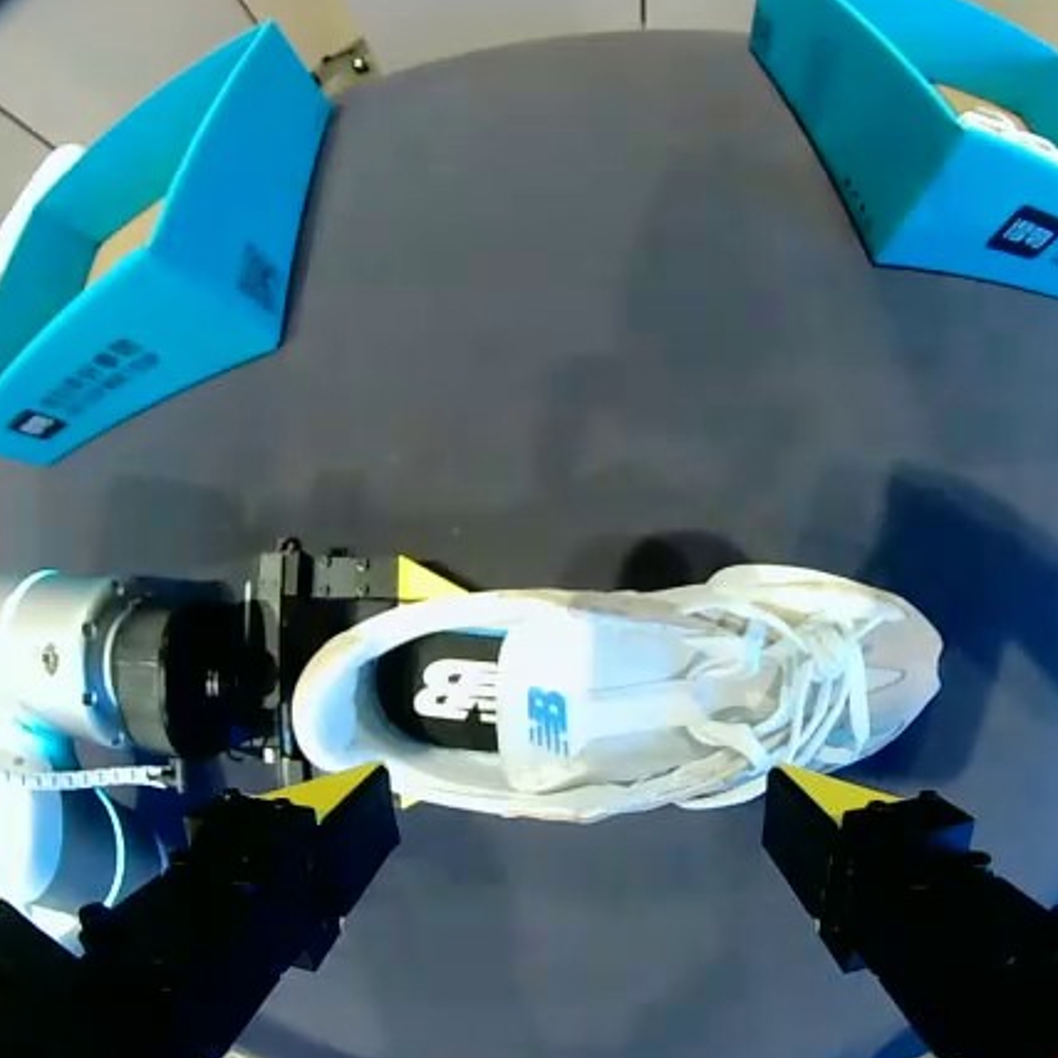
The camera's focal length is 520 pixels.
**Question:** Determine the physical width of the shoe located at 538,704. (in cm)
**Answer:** 7.9 cm

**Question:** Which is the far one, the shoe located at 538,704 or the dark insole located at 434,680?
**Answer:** the dark insole

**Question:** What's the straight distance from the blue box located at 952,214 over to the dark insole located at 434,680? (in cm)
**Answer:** 39.2 cm

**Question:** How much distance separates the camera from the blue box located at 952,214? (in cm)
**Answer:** 19.0 cm

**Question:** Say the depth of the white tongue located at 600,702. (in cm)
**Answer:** 18.1 cm

